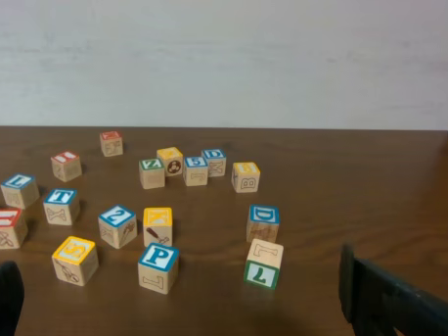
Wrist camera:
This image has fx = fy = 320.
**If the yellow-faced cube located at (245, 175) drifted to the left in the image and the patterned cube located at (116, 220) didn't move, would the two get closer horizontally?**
yes

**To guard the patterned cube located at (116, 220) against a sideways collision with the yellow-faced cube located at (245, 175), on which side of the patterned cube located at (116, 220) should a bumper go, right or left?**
right

